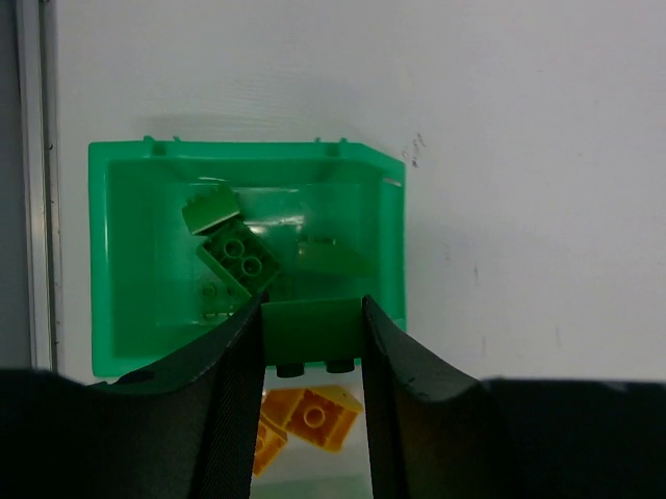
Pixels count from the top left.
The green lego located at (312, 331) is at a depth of 12.6 cm.
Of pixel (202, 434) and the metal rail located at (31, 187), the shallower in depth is pixel (202, 434).
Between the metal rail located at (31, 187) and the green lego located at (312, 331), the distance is 26.4 cm.
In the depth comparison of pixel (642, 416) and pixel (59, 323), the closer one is pixel (642, 416).
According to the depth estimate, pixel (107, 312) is 20.4 cm from the camera.
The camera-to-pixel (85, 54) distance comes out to 27.2 cm.
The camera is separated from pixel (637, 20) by 32.3 cm.
